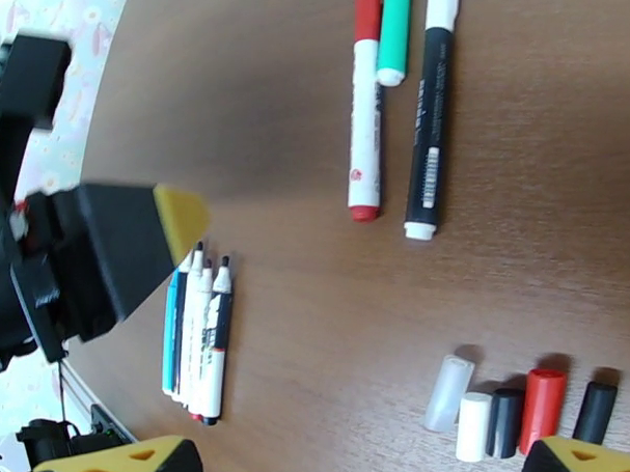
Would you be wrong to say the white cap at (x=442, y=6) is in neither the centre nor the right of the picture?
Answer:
yes
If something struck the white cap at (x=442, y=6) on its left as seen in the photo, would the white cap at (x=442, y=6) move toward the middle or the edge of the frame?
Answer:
the edge
